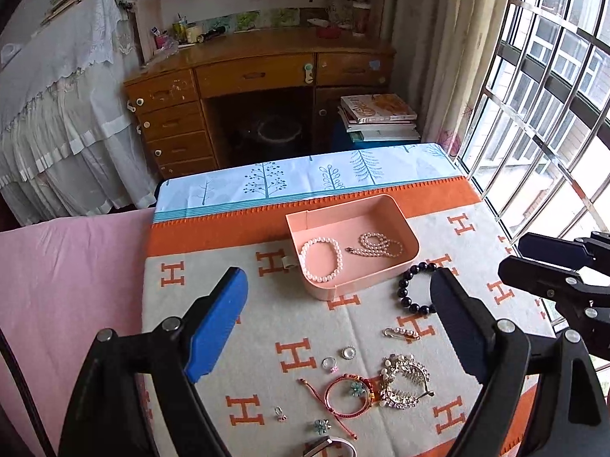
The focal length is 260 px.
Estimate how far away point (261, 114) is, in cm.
139.9
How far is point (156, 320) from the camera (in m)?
0.30
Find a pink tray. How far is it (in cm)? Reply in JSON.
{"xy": [403, 230], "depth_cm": 40.6}
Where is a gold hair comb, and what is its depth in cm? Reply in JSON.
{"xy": [403, 381], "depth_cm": 28.0}
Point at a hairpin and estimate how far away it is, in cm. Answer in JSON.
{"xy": [400, 333], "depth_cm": 32.5}
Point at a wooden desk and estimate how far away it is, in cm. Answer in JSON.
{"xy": [260, 75], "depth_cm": 93.2}
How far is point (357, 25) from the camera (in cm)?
102.9
